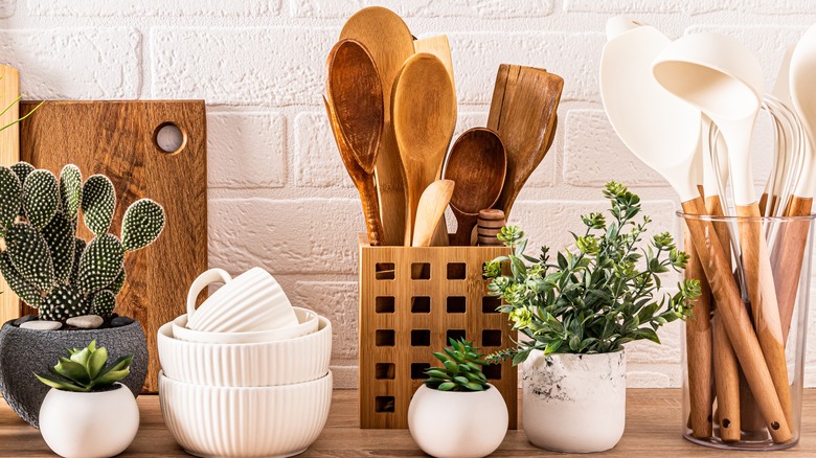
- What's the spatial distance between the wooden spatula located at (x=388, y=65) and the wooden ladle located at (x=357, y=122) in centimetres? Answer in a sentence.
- Measured point to point, the wooden spatula located at (x=388, y=65) and the wooden ladle located at (x=357, y=122) are 7.4 cm apart.
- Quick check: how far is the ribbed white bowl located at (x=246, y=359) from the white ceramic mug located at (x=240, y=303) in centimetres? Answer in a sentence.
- A string stretched from the ribbed white bowl located at (x=246, y=359) to the white ceramic mug located at (x=240, y=303) would measure 4.7 cm.
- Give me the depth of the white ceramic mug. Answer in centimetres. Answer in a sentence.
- The camera depth at the white ceramic mug is 93.4 cm.
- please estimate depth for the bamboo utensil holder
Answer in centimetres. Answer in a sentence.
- The camera is separated from the bamboo utensil holder by 100.0 cm.
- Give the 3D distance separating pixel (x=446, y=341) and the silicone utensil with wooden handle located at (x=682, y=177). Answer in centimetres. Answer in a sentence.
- The estimated distance from the silicone utensil with wooden handle located at (x=682, y=177) to pixel (x=446, y=341) is 22.6 cm.
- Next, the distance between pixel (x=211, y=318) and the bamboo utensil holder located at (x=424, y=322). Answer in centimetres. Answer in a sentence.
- The direct distance between pixel (x=211, y=318) and the bamboo utensil holder located at (x=424, y=322) works out to 17.2 cm.
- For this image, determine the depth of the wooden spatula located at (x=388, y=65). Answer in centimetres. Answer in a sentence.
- The wooden spatula located at (x=388, y=65) sits 103.7 cm from the camera.
